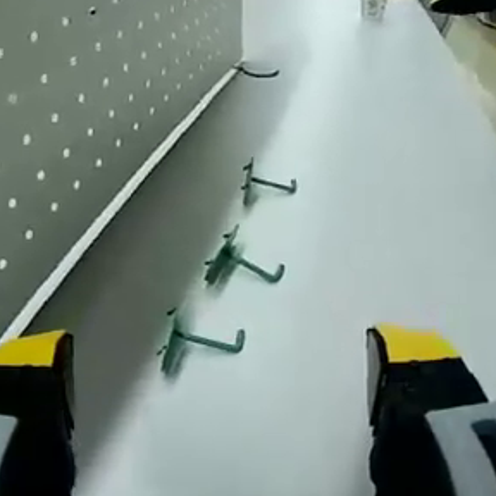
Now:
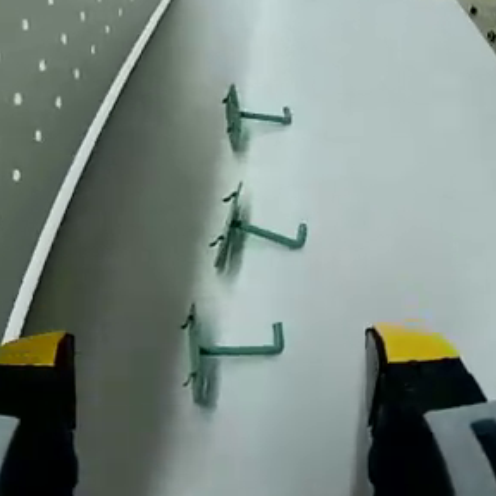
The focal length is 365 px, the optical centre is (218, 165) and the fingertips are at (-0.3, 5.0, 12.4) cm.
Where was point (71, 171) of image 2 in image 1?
[93, 225]
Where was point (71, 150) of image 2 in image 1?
[98, 207]
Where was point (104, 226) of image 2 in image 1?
[114, 261]
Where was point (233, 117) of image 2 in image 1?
[247, 181]
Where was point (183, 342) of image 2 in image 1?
[166, 327]
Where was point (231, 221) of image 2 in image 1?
[225, 250]
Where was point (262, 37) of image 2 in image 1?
[296, 122]
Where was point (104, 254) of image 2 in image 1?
[110, 278]
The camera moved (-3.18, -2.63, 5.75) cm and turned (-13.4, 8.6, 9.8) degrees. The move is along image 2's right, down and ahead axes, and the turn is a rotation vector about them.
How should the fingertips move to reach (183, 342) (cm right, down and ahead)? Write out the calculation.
Match in image 1: (166, 327)
Lens distortion: large, but it has little effect on this depth
With the camera's turn undone = (166, 327) rotated by (13.4, -8.6, -9.8) degrees = (135, 247)
Disparity in y = 247 - 342 = -95 px
Pixels from centre = 247 - 165 = 82 px
Depth = (focal length * move down - pixels from centre * move ahead) / disparity = (365 * (-2.63) - 82 * 5.75) / (-95) = (-959.95 - 471.5) / (-95) = -1431.45 / (-95) = 15.1 cm
Right of the camera: about -1.6 cm
Down from the camera: about 8.0 cm
From the fingertips = (right, down, depth) - fingertips = (-1.6, 8.0, 15.1) - (-0.3, 5.0, 12.4) = (-1.3, 3.0, 2.7) cm
If I closed now, would that point be between the fingertips? no
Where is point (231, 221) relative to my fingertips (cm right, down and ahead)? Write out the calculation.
Match in image 1: (225, 250)
Lens distortion: small
With the camera's turn undone = (225, 250) rotated by (13.4, -8.6, -9.8) degrees = (177, 166)
Disparity in y = 166 - 221 = -55 px
Pixels from centre = 166 - 165 = 1 px
Depth = (focal length * move down - pixels from centre * move ahead) / disparity = (365 * (-2.63) - 1 * 5.75) / (-55) = (-959.95 - 5.75) / (-55) = -965.7 / (-55) = 17.6 cm
Right of the camera = (x - centre x) * depth / focal length = (231 - 218) * 17.6 / 365 = 0.6 cm
Down from the camera = (y - centre y) * depth / focal length = (221 - 165) * 17.6 / 365 = 2.7 cm
From the fingertips = (right, down, depth) - fingertips = (0.6, 2.7, 17.6) - (-0.3, 5.0, 12.4) = (0.9, -2.3, 5.2) cm
If I closed now, would that point be between the fingertips? no
